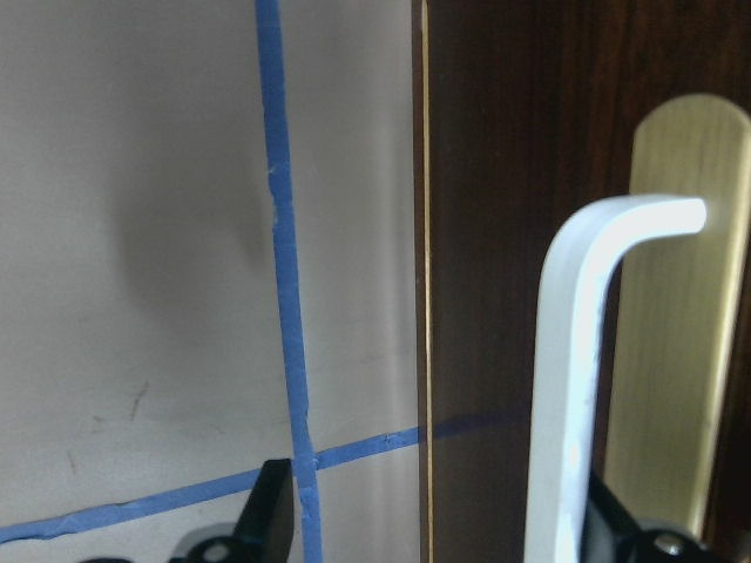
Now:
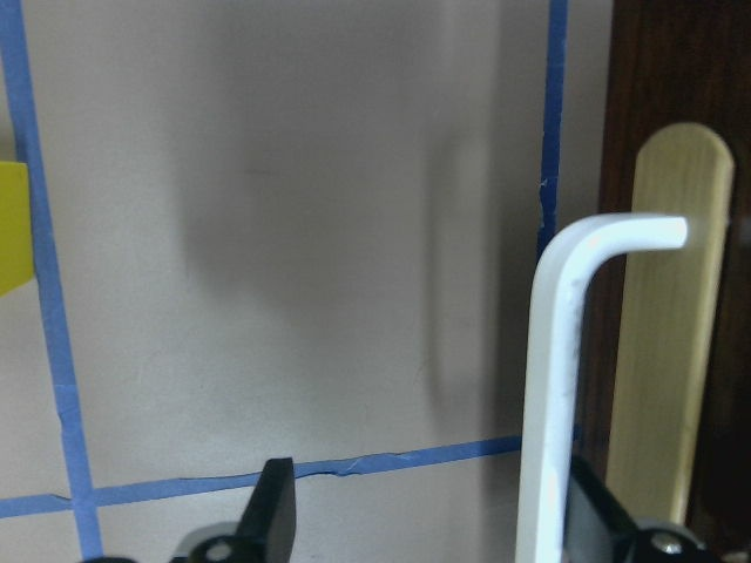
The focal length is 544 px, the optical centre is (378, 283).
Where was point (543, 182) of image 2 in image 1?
[271, 169]
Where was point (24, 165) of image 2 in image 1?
out of view
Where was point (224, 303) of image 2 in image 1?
out of view
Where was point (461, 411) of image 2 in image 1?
[202, 444]
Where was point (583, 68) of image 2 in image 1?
[306, 30]
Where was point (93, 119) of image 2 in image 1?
out of view
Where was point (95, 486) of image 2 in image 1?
out of view
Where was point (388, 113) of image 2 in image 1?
[40, 85]
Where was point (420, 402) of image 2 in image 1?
[144, 441]
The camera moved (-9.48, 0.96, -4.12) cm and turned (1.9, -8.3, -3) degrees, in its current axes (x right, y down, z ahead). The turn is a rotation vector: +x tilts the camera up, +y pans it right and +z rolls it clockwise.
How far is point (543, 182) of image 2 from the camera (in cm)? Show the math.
In image 1: (271, 169)
Lens distortion: small
Corrected for the turn = (271, 169) rotated by (-1.9, 8.3, 3) degrees = (357, 186)
Shift in x = 357 - 543 = -186 px
Pixels from centre = 357 - 378 = -21 px
Depth = (focal length · move right - pixels from centre · move ahead) / shift = (544 · (-9.48) - (-21) · (-4.12)) / (-186) = (-5157.12 - 86.52) / (-186) = -5243.64 / (-186) = 28.2 cm
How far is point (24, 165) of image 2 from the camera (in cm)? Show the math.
In image 1: out of view, so can't triangulate
Estimated depth ≈ 22.7 cm
